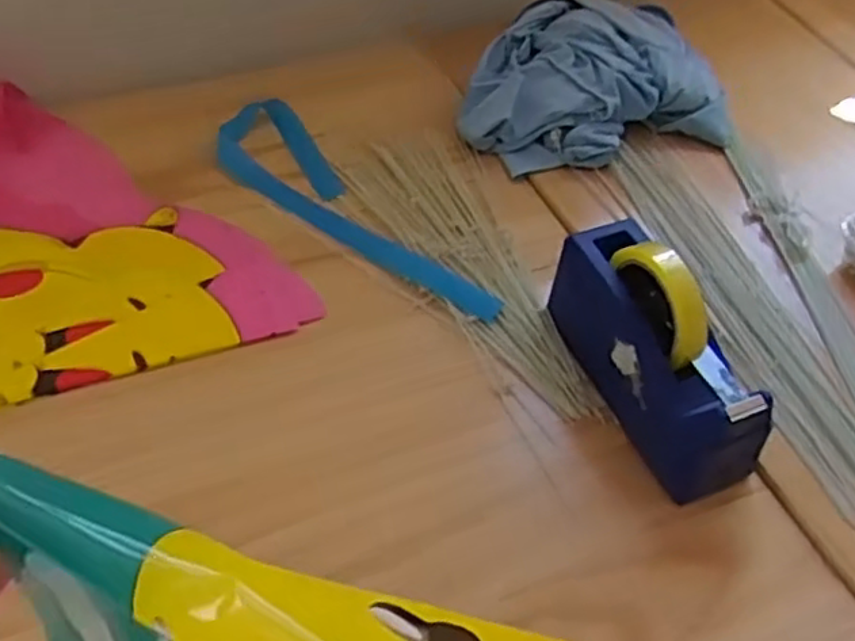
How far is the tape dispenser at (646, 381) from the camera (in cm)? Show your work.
Endpoints: (575, 233), (741, 481)
Actual span ~ 22.4 cm
Span in pixels = sqrt((741 - 575)**2 + (481 - 233)**2) = 298 px
Focal length ~ 830 px
Distance from the camera = focal length * actual span / span in pixels = 830 * 22.4 / 298 = 62.4 cm
